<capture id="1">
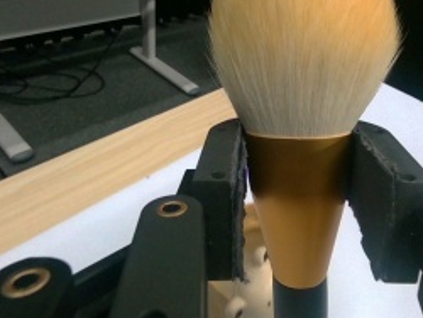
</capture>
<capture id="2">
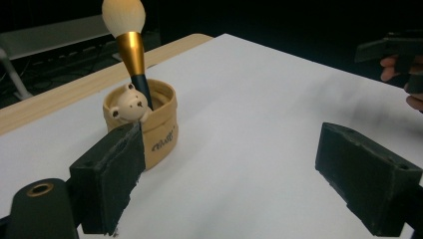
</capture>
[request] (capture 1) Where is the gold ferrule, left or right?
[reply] Right
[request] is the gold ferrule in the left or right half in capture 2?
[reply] Left
